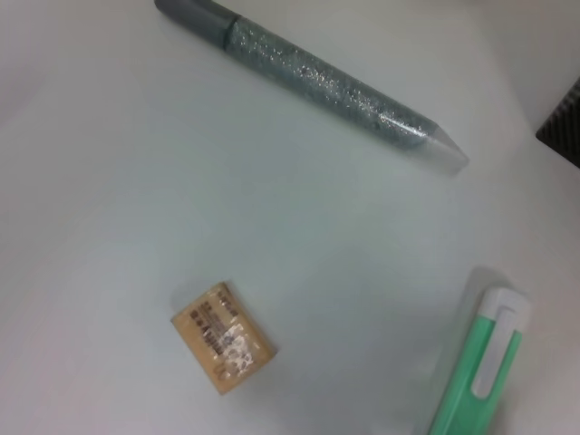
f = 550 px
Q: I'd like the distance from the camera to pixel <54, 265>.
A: 203 millimetres
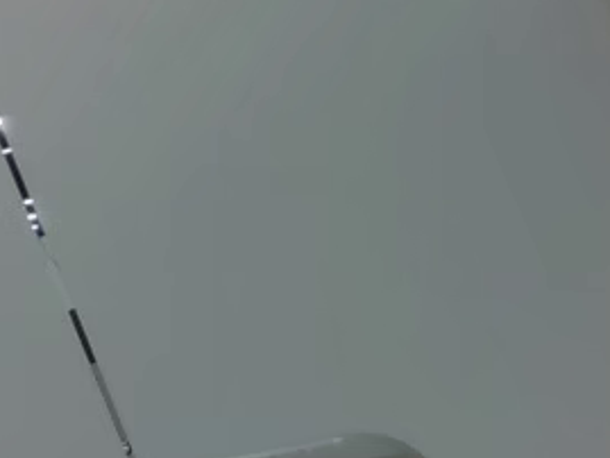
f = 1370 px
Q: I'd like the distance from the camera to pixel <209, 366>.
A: 826 millimetres
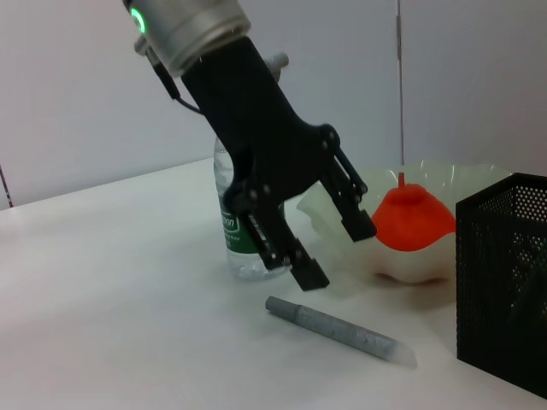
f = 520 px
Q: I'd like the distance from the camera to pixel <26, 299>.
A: 490 millimetres
